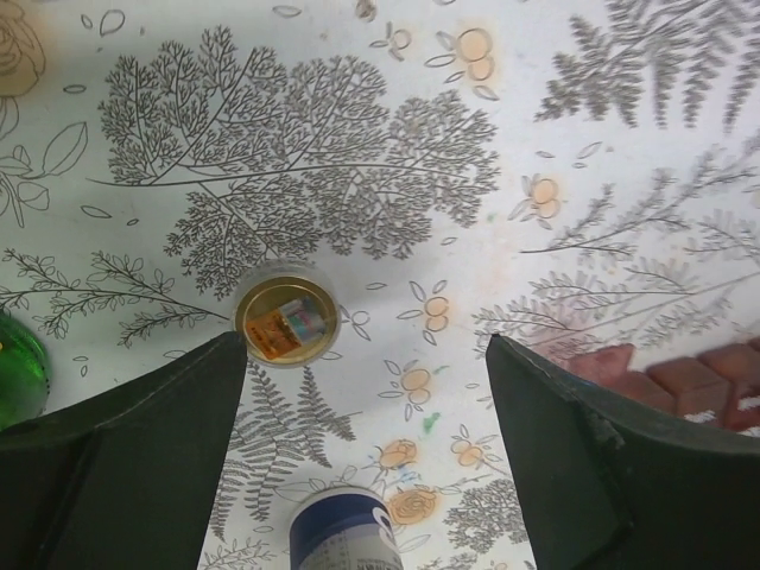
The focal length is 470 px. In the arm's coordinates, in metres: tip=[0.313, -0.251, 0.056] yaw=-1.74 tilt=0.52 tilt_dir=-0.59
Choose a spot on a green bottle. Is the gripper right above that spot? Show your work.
Green bottle: at (25, 385)
Where the gripper would land: (346, 299)
Gap right in the image: about -0.114 m
Gap up in the image: about -0.016 m
Image right, in the arm's axes = (cos(yaw), sin(yaw)) = (cos(-1.74), sin(-1.74)) = (-0.168, -0.986)
Image up, in the arm's axes = (-sin(yaw), cos(yaw)) = (0.986, -0.168)
Move = gap right * image right + gap up * image up = -0.114 * (-0.168, -0.986) + (-0.016) * (0.986, -0.168) = (0.003, 0.115) m
Goal = tip + move = (0.313, -0.251) + (0.003, 0.115) = (0.316, -0.136) m
Length of the move = sqrt(0.003^2 + 0.115^2) = 0.115 m
Lined up (within 0.02 m)? 0.115 >= 0.02, so no
